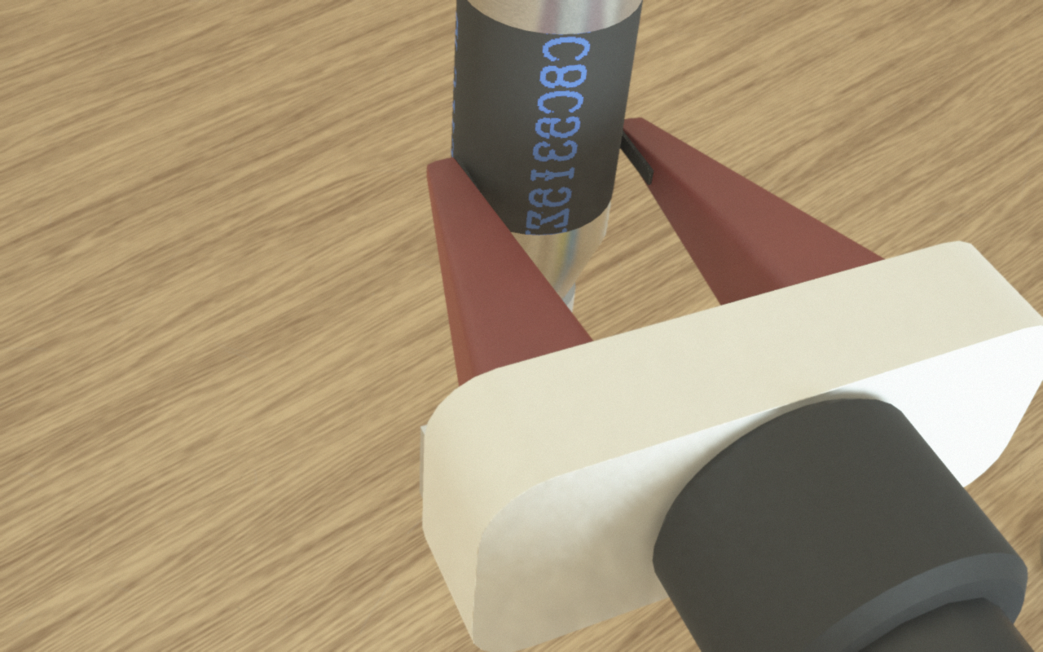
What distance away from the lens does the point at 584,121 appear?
0.295 m

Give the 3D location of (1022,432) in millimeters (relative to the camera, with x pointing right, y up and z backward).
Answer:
(271, -58, -693)

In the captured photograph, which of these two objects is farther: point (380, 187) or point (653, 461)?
point (380, 187)

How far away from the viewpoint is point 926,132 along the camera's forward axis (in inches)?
34.27

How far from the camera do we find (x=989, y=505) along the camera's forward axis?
0.660 meters

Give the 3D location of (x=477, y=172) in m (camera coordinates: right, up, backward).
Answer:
(-0.011, 0.037, -0.310)

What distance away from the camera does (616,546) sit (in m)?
0.242

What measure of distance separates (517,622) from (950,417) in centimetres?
9.8

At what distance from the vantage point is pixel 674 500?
23.8cm

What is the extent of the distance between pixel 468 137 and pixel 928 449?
0.432 feet

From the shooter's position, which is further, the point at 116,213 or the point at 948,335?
the point at 116,213

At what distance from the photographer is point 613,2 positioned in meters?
0.275

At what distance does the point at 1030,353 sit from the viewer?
257 mm

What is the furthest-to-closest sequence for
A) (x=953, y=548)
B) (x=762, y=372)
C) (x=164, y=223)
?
(x=164, y=223)
(x=762, y=372)
(x=953, y=548)

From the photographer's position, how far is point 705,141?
863 mm

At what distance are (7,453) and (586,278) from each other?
0.340 meters

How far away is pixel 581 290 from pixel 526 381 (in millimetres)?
538
